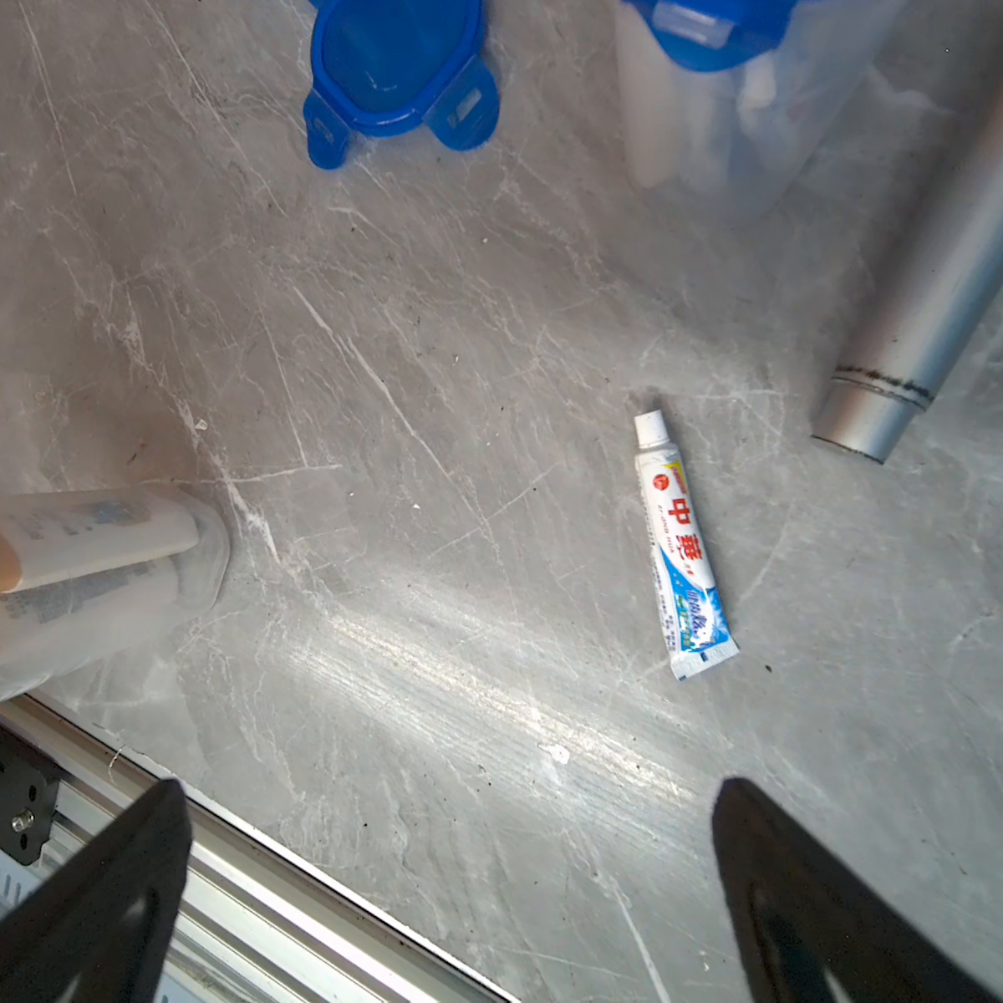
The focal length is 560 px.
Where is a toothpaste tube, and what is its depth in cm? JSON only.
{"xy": [699, 638], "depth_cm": 23.2}
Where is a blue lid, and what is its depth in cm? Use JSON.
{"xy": [398, 71], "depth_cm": 26.0}
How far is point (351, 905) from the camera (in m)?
0.310
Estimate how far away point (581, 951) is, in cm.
26.9
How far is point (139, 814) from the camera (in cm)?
8.4
